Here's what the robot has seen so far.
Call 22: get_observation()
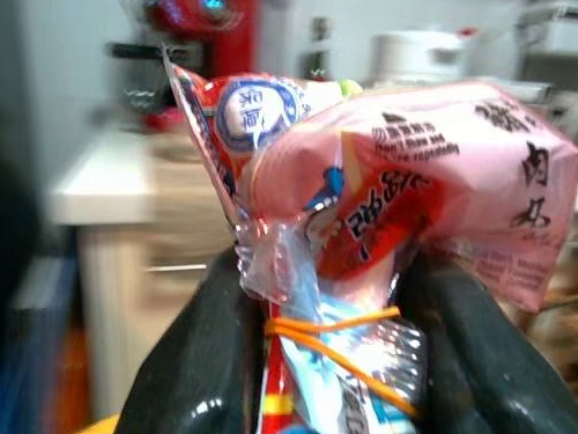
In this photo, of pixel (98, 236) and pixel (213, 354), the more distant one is pixel (98, 236).
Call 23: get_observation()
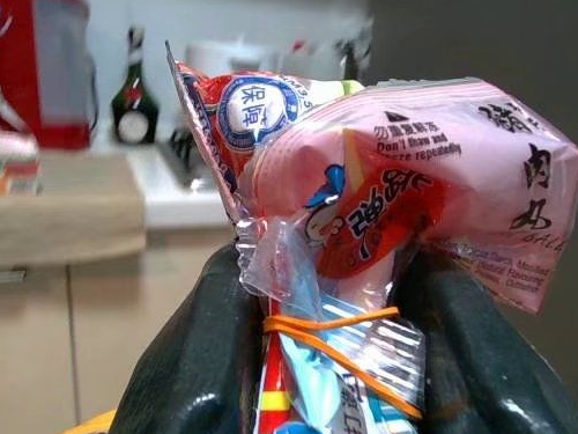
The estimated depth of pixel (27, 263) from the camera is 544 mm.
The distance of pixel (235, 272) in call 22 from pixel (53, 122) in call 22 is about 1010 mm.
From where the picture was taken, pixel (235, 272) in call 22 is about 73 mm away.
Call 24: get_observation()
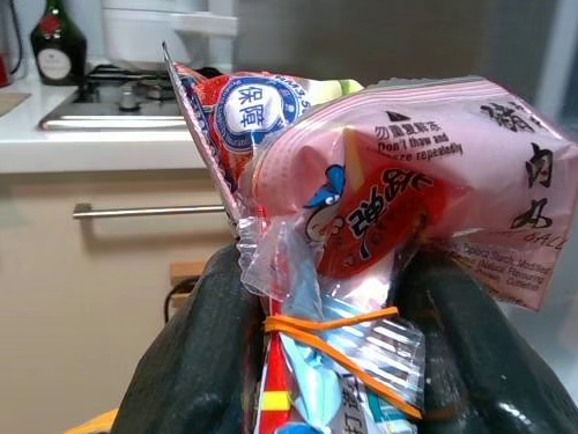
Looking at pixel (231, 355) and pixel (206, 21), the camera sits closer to pixel (231, 355).
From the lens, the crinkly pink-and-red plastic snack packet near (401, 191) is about 73 mm away.
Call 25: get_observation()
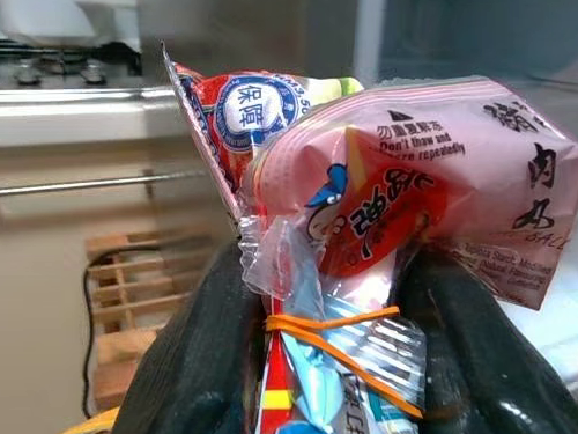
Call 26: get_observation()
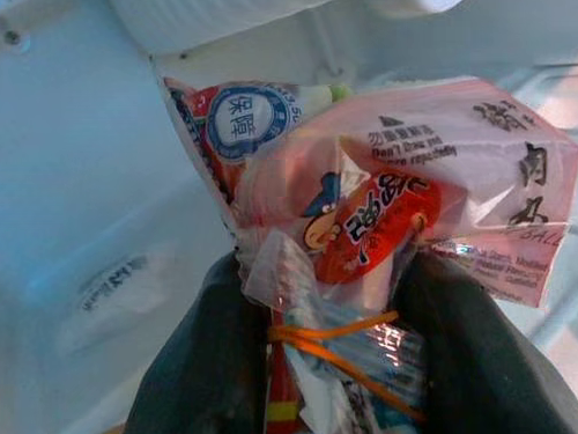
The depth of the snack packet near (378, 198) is 75 mm.
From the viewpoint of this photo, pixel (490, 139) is 77 mm away.
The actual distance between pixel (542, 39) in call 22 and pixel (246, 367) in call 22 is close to 1263 mm.
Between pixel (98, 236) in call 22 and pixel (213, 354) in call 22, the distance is 494 mm.
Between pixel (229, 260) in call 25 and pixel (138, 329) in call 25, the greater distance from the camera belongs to pixel (138, 329) in call 25.
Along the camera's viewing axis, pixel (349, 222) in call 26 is 74 mm out.
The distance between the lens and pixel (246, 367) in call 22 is 63 mm.
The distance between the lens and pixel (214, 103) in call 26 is 85 mm.
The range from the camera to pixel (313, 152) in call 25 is 68 mm.
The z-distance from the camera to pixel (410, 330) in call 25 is 74 mm.
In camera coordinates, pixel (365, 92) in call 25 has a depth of 80 mm.
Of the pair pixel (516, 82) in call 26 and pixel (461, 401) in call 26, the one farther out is pixel (516, 82) in call 26.
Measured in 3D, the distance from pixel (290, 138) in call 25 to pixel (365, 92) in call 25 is 18 mm.
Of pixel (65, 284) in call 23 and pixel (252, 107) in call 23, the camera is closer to pixel (252, 107) in call 23.
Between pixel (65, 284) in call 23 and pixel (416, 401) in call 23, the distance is 608 mm.
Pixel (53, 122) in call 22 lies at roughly 946 mm from the camera.
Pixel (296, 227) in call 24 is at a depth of 71 mm.
